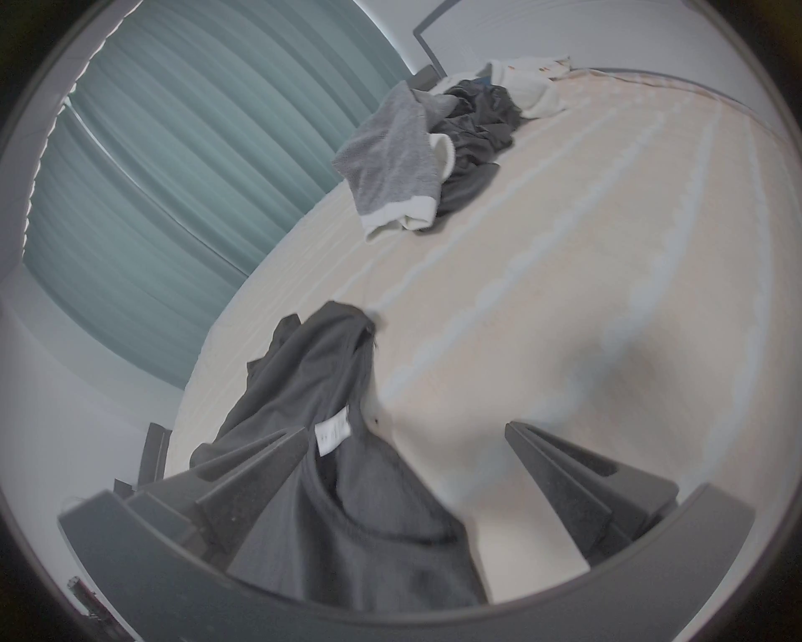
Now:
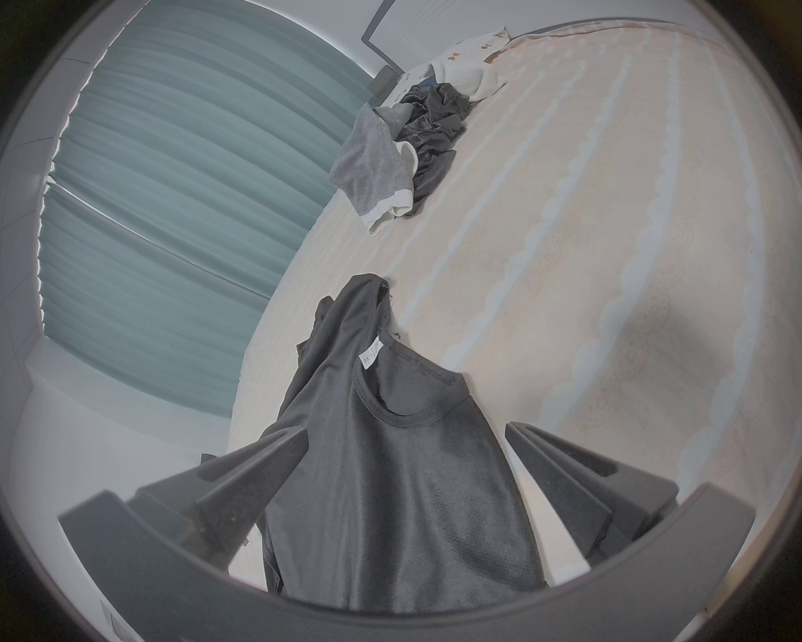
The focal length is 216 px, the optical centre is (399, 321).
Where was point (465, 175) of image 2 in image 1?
[512, 200]
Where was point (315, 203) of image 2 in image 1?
[319, 187]
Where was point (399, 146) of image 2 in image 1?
[433, 138]
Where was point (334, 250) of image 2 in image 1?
[322, 247]
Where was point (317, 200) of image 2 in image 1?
[321, 185]
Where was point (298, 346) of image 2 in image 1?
[249, 364]
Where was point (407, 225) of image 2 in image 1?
[417, 244]
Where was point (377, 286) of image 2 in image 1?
[359, 329]
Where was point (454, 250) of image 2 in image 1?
[486, 310]
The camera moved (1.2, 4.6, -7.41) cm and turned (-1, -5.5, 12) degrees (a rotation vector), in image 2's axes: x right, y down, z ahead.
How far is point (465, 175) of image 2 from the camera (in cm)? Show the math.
Match in image 1: (512, 200)
Lens distortion: too large to triangulate
Depth: about 23.6 cm
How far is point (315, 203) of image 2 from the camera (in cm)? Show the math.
Match in image 1: (319, 187)
Lens distortion: too large to triangulate
Depth: about 129.6 cm
